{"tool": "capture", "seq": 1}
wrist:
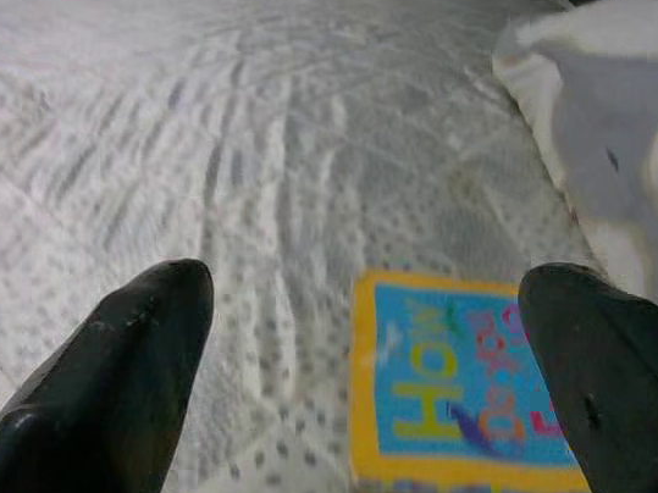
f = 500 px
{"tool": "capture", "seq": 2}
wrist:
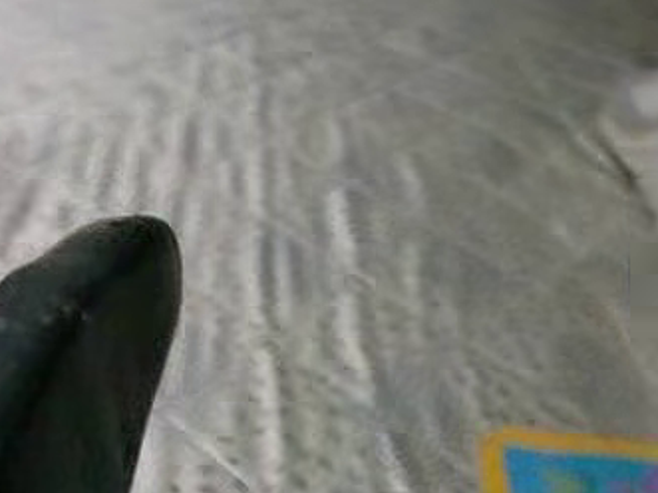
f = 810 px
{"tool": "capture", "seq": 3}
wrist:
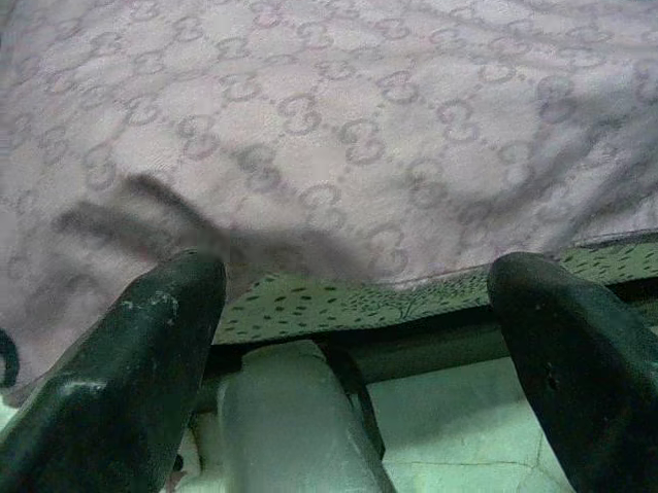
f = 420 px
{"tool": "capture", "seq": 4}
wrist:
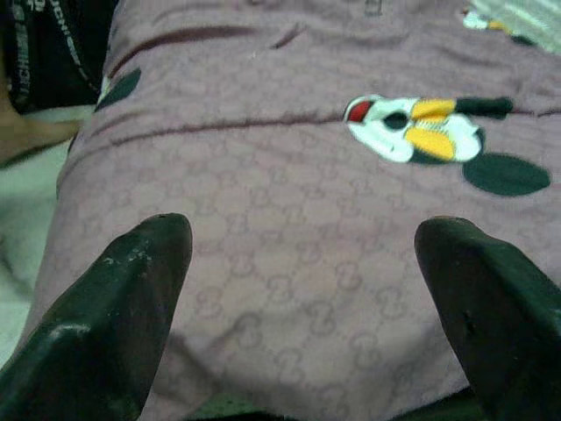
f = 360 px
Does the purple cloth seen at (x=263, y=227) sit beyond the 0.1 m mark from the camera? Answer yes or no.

yes

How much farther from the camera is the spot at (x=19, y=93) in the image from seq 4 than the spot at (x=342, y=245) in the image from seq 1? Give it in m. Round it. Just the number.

0.51

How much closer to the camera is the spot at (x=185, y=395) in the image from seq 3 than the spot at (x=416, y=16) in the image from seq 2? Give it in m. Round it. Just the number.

0.99

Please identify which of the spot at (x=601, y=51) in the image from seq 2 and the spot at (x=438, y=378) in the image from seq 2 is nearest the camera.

spot at (x=438, y=378) in the image from seq 2

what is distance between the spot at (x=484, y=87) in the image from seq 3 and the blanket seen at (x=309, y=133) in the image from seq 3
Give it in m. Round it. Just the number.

0.06

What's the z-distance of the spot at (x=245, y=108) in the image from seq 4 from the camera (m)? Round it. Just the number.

0.27

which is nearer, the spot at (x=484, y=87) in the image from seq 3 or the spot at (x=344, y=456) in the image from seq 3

spot at (x=484, y=87) in the image from seq 3

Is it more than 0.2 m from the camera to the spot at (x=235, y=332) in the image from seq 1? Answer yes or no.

yes

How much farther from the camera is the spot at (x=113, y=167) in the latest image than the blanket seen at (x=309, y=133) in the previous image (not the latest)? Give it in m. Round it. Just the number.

0.10

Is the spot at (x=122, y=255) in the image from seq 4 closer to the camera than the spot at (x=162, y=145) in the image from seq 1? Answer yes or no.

yes

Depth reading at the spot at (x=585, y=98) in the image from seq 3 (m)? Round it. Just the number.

0.15

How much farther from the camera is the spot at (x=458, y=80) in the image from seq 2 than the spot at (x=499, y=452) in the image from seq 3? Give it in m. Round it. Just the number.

0.43

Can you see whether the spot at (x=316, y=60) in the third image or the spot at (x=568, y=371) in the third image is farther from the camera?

spot at (x=316, y=60) in the third image

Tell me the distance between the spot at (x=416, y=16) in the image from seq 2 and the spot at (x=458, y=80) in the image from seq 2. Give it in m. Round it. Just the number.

0.18

